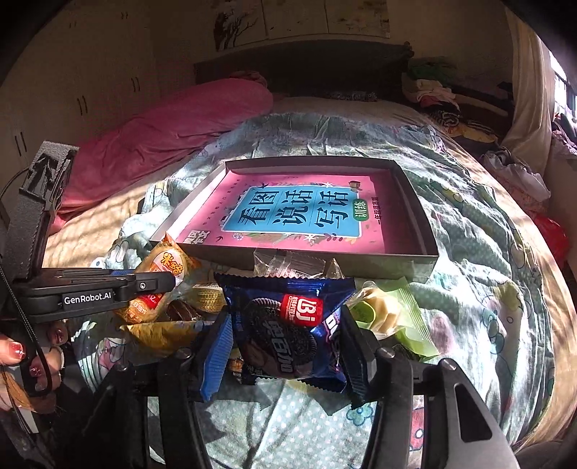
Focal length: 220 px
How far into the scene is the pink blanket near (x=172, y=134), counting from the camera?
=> The distance from the camera to the pink blanket near (x=172, y=134) is 57.4 cm.
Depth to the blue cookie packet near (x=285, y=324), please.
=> The picture puts the blue cookie packet near (x=285, y=324) at a depth of 9.7 cm.
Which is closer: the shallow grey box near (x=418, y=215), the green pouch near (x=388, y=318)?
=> When the shallow grey box near (x=418, y=215) and the green pouch near (x=388, y=318) are compared by distance to the camera, the closer is the green pouch.
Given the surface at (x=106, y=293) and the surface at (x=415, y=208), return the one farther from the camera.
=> Of the two, the surface at (x=106, y=293) and the surface at (x=415, y=208), the farther is the surface at (x=415, y=208).
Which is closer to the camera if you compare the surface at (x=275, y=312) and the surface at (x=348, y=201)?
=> Between the surface at (x=275, y=312) and the surface at (x=348, y=201), the one closer to the camera is the surface at (x=275, y=312).
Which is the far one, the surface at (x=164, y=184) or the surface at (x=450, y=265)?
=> For the surface at (x=164, y=184) versus the surface at (x=450, y=265), the deeper object is the surface at (x=164, y=184).
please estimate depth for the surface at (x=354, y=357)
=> The picture puts the surface at (x=354, y=357) at a depth of 7.8 cm.
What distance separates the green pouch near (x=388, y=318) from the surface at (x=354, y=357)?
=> From the green pouch near (x=388, y=318) to the surface at (x=354, y=357) it is 6.2 cm.
